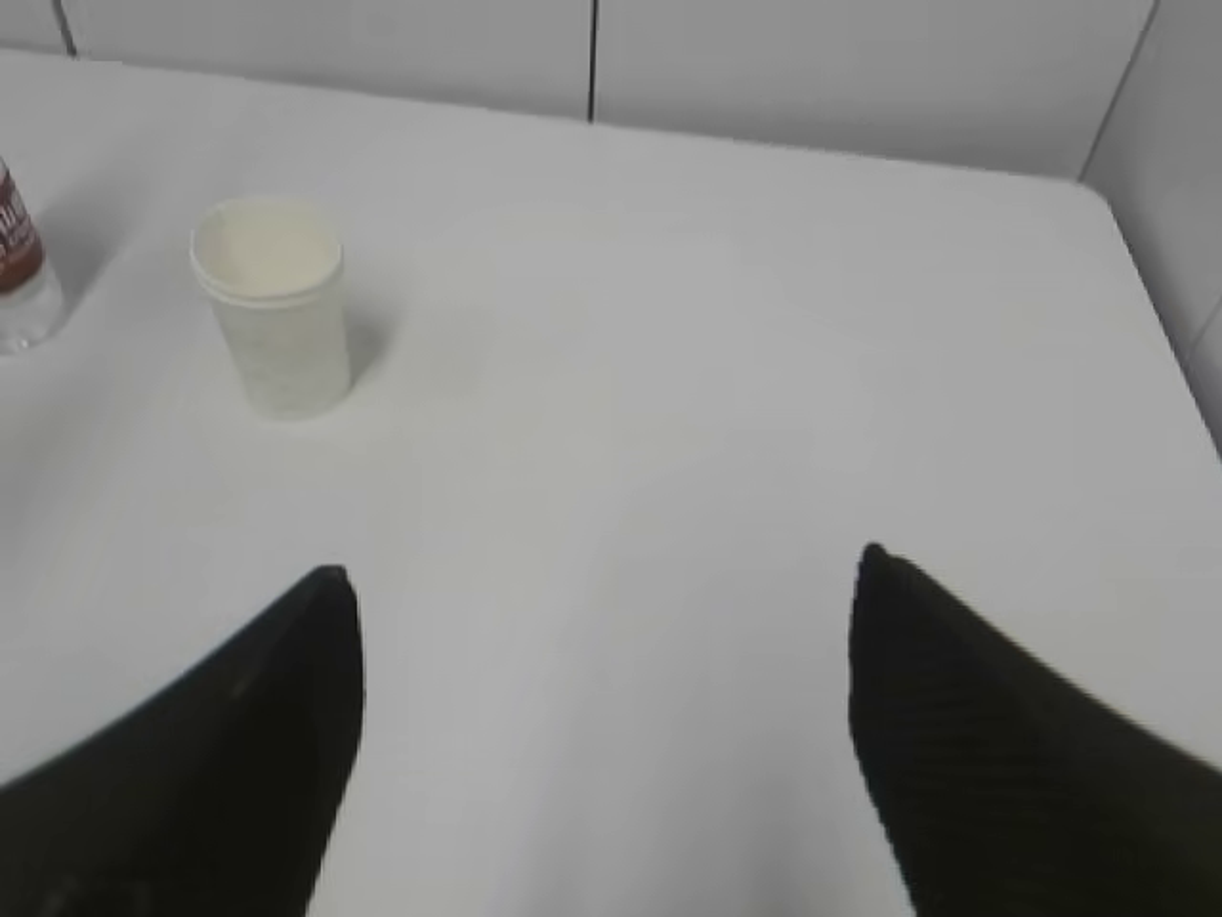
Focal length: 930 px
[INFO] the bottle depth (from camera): 49.0 cm.
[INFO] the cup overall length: 10.8 cm.
